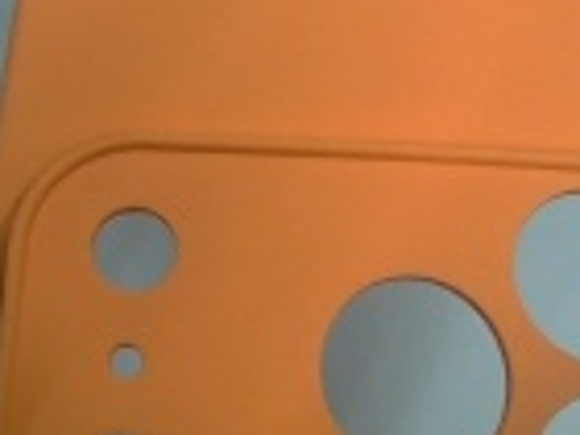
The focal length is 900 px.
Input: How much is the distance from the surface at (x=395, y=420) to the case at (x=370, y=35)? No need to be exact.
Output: 10cm
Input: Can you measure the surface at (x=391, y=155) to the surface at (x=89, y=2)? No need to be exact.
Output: 3cm
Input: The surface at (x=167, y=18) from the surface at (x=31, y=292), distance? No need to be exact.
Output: 3cm
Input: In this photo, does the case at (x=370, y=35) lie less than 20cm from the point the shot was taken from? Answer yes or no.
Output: yes
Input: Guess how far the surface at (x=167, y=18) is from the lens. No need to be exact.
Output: 9cm
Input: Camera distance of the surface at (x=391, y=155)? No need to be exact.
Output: 8cm
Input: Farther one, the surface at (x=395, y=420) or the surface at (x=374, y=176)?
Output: the surface at (x=395, y=420)
